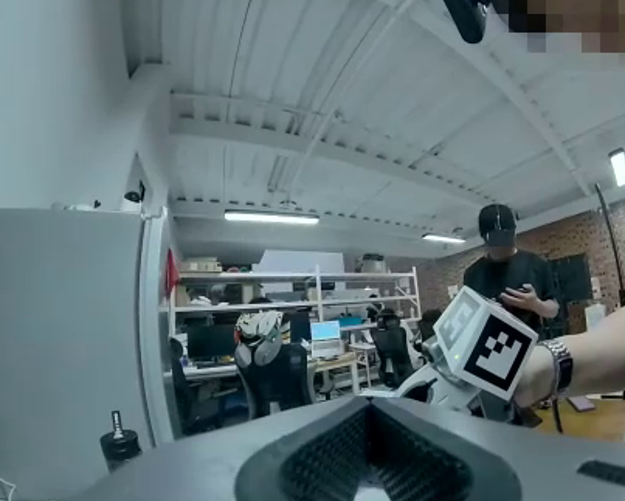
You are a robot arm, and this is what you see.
Farther one, the spot at (264,194) or the spot at (328,228)?

The spot at (328,228).

Farther one, the spot at (501,145) or the spot at (509,177)?

The spot at (509,177).

Farther one, the spot at (427,140) or the spot at (376,180)?

The spot at (376,180).

I want to know how far the spot at (304,148) is from the camera. A rough figure will do.

2.2 m.

